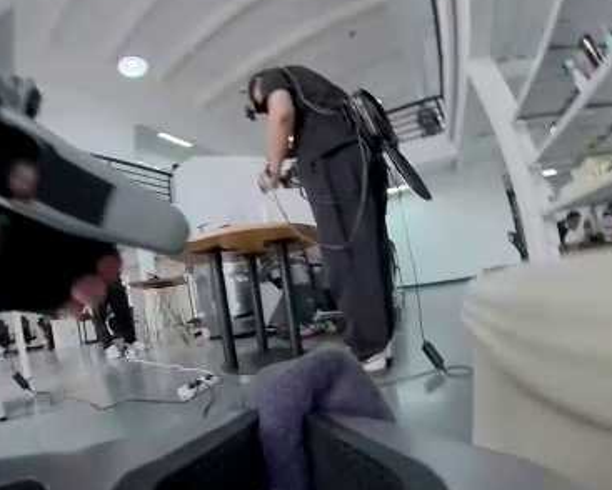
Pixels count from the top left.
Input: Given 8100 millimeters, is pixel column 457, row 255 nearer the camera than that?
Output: Yes.
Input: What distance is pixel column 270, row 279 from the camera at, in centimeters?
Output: 213.9
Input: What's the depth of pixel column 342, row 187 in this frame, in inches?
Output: 39.1
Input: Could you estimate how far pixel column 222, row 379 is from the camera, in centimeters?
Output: 116.3
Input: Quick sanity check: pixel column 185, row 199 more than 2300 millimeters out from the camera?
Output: Yes.
